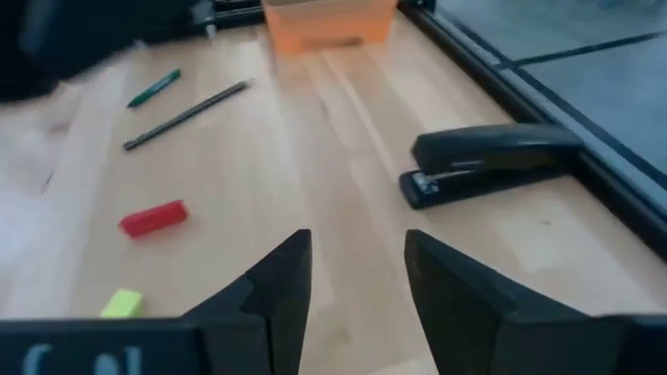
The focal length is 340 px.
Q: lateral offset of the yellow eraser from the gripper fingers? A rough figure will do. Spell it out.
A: Left six inches
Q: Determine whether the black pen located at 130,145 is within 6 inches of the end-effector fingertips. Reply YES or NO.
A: NO
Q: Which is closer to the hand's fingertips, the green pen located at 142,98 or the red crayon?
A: The red crayon
